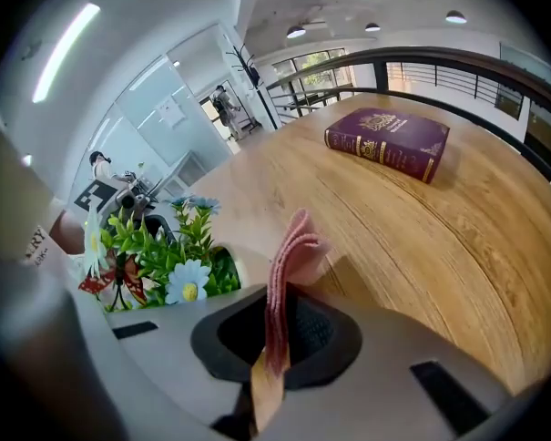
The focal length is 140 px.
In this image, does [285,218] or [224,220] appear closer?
[285,218]

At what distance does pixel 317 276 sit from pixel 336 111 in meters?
0.550

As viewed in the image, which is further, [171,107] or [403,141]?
[171,107]

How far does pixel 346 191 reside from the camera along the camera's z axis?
19.5 centimetres

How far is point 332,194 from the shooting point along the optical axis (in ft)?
0.670

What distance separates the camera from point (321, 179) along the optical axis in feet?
0.759

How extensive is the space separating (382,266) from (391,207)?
0.271 ft

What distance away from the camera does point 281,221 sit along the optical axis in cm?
21.9

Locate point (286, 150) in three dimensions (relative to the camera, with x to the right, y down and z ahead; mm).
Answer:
(28, -189, 350)

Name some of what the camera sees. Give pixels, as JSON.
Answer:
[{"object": "flowers", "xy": [187, 284]}, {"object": "folded pink cloth", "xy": [286, 261]}]

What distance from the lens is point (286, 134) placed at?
423 millimetres

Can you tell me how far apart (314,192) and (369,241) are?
0.117 metres

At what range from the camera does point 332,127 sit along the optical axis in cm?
24.5

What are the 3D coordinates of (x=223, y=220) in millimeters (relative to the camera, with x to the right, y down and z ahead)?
(-113, -1, 292)

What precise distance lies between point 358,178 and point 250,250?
20.8 cm

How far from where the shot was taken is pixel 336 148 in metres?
0.257

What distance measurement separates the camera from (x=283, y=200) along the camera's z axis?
0.798ft

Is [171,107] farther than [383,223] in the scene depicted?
Yes
